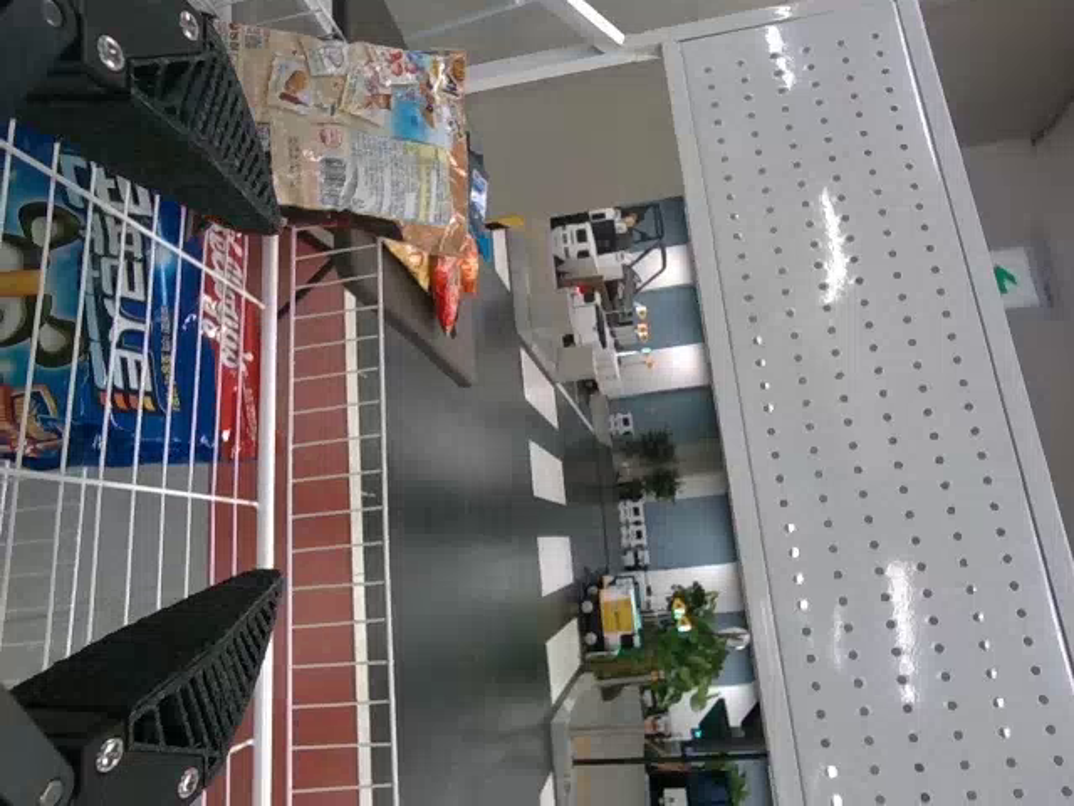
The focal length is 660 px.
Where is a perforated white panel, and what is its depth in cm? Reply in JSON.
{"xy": [873, 403], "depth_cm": 43.2}
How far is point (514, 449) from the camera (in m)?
5.627
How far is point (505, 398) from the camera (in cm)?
566.3
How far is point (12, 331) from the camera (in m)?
0.425
